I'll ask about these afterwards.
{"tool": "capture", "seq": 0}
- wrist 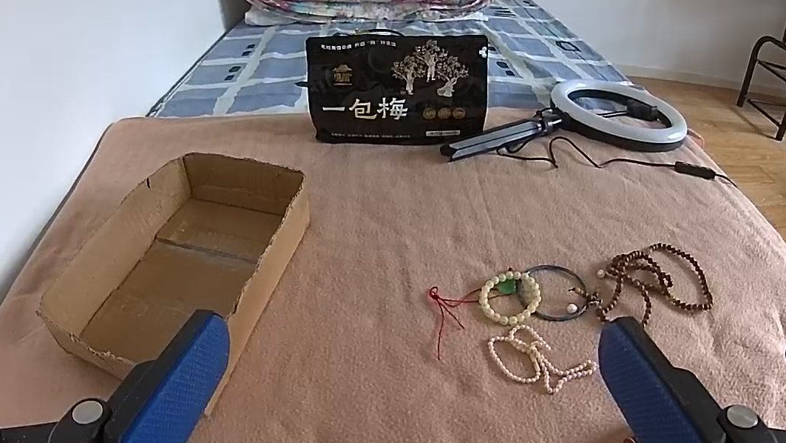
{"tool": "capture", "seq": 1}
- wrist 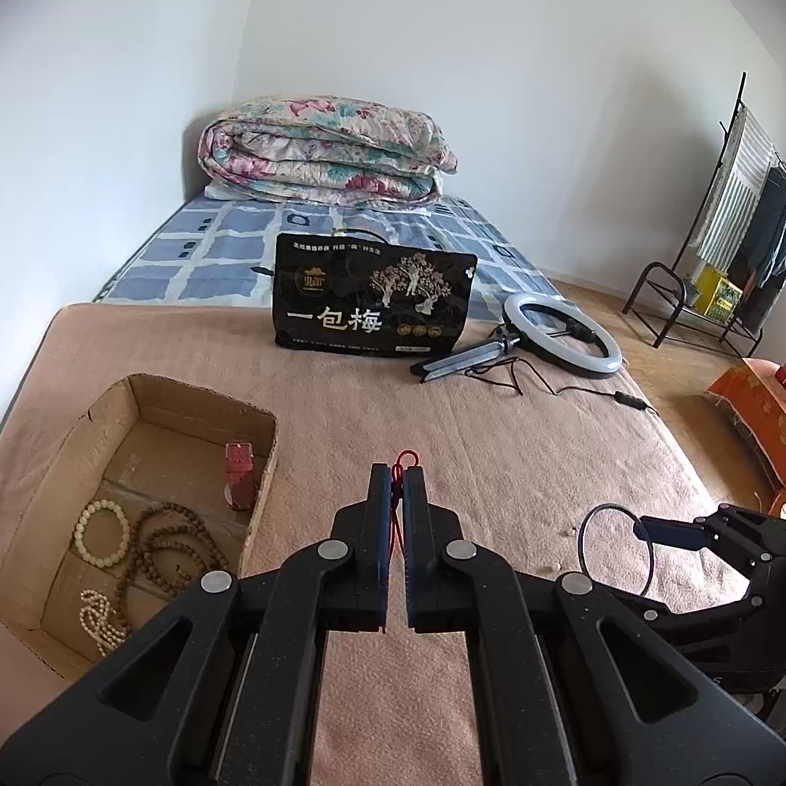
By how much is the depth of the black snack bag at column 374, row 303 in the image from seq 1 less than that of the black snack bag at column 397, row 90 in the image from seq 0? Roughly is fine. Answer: 15 cm.
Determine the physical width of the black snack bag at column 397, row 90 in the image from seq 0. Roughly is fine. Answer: 15 cm.
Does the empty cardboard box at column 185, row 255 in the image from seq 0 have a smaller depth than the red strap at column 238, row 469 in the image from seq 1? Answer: No.
